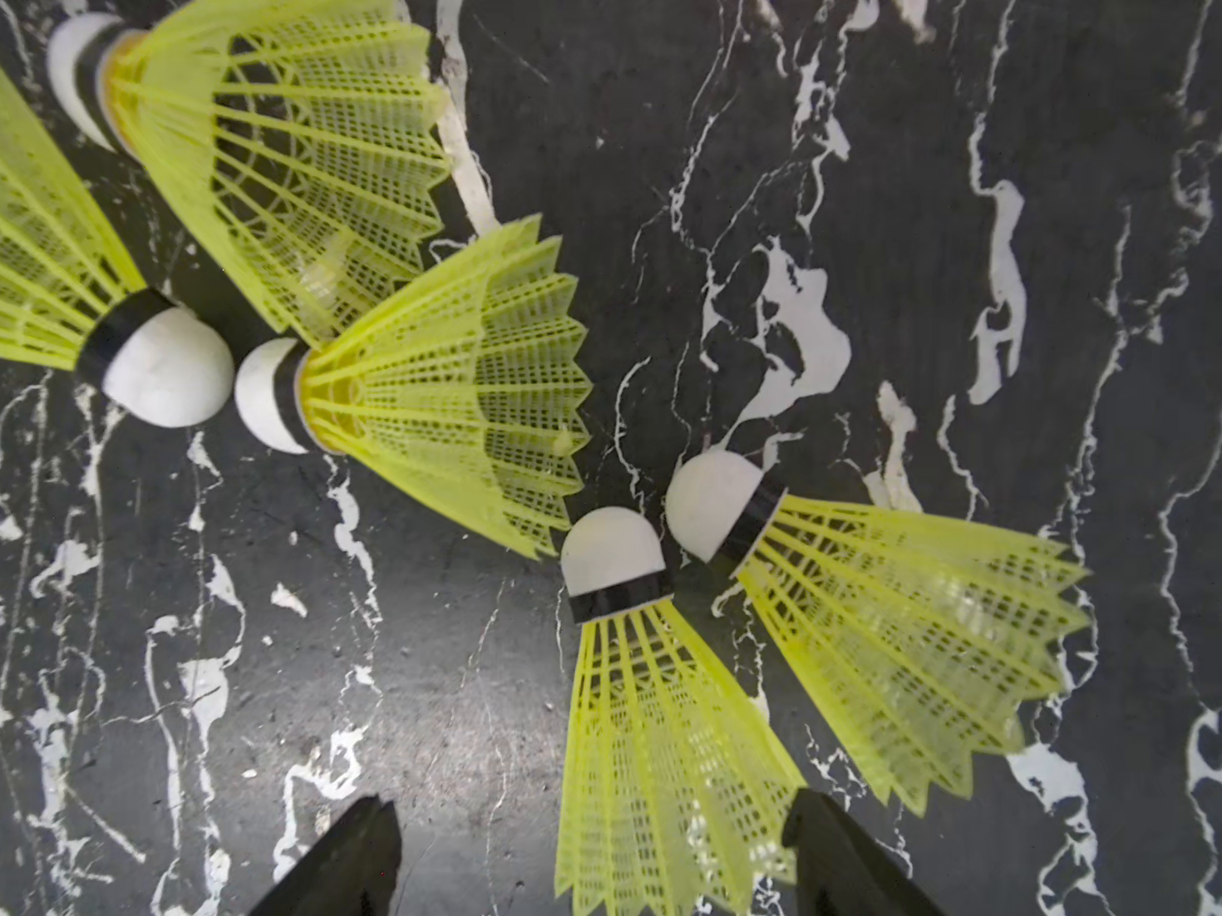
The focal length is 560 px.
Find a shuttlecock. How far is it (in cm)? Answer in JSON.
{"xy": [682, 780], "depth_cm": 11.7}
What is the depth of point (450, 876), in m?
0.170
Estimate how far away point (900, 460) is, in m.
0.154
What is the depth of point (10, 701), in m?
0.161
